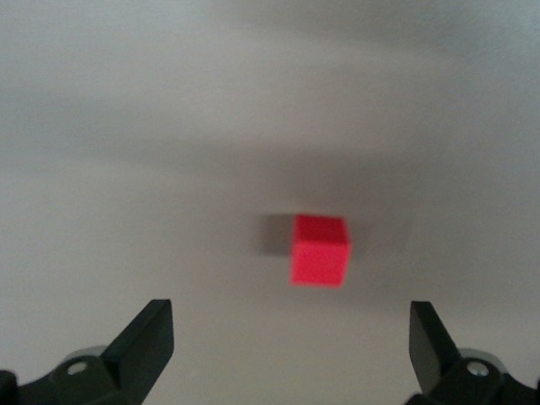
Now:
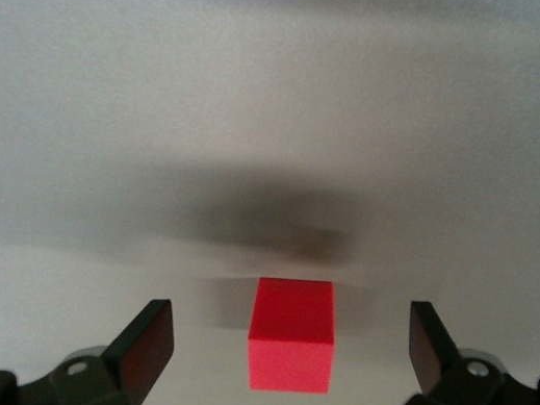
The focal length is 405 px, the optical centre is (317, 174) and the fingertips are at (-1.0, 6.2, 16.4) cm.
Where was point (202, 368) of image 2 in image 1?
[240, 291]
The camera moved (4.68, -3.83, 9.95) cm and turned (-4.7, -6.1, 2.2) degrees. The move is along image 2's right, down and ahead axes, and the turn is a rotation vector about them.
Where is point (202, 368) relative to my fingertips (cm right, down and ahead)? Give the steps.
Same point in image 1: (240, 291)
Lens distortion: small
Without the rotation = (240, 291) rotated by (4.7, 6.1, -2.2) degrees = (289, 256)
Parallax in y = 256 − 368 = -112 px
Pixels from centre = 256 − 174 = 82 px
Depth = (focal length × move down − pixels from centre × move ahead) / parallax = (405 × (-3.83) − 82 × 9.95) / (-112) = (-1551.15 − 815.9) / (-112) = -2367.05 / (-112) = 21.1 cm
Right of the camera ≈ -6.1 cm
Down from the camera ≈ 10.3 cm
Offset = (right, down, depth) − fingertips = (-6.1, 10.3, 21.1) − (-1.0, 6.2, 16.4) = (-5.1, 4.1, 4.7) cm
Is that point where the fingertips would close? no
